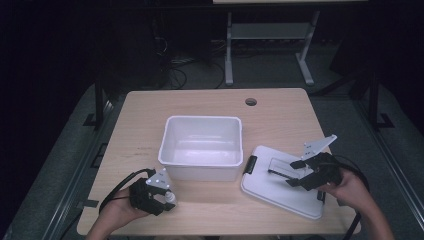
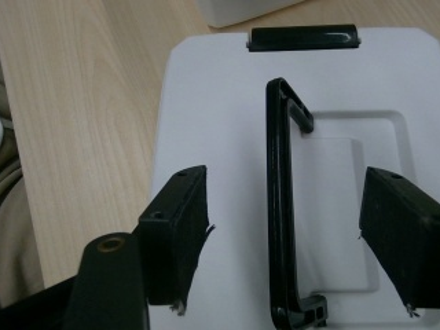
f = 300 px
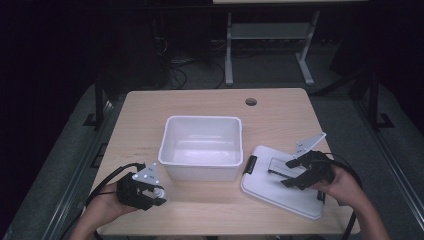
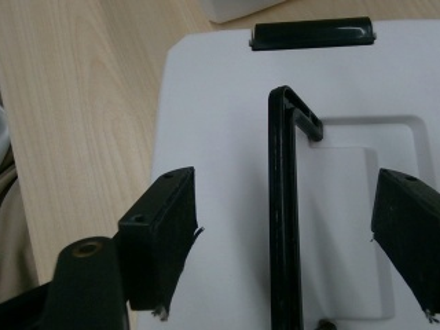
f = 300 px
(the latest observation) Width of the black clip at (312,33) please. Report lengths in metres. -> The real-world width of the black clip at (312,33) is close to 0.016 m.
